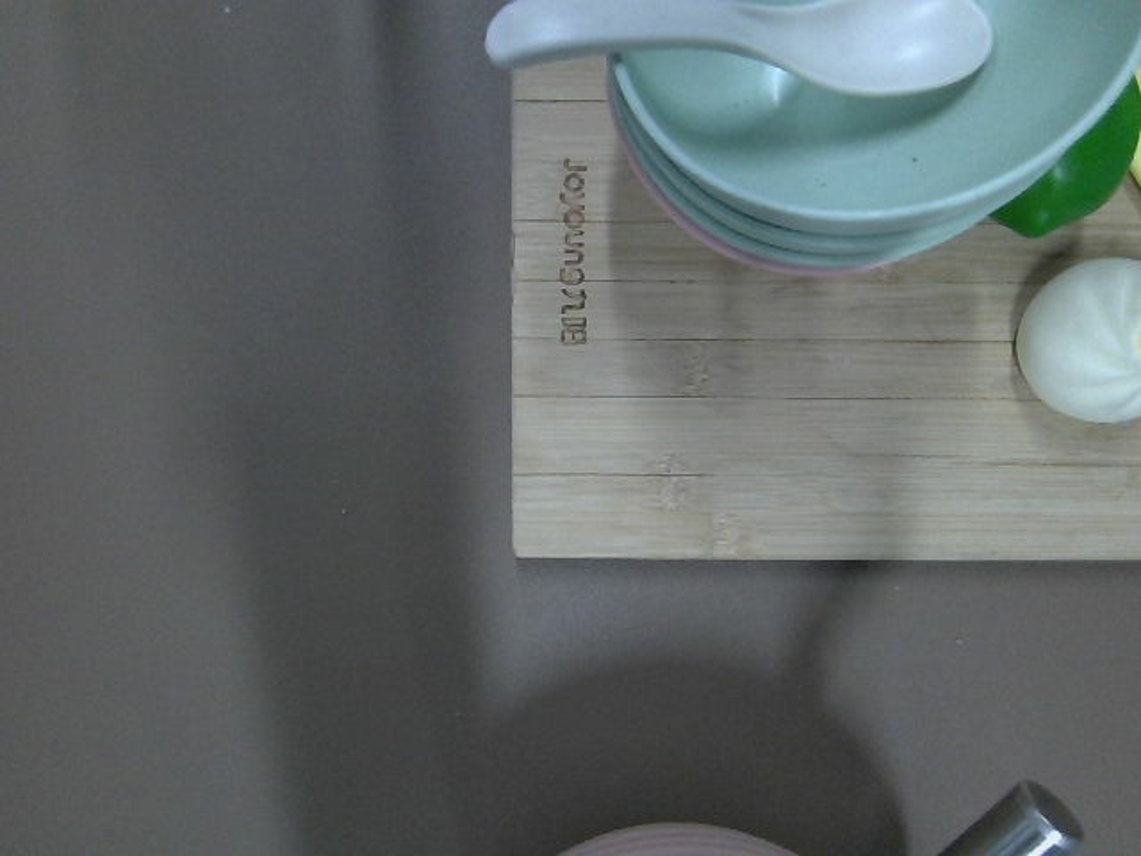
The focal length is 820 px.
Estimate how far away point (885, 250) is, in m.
0.233
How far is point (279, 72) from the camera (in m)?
0.329
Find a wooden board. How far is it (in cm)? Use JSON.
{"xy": [749, 430], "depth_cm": 32.7}
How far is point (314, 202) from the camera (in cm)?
33.2
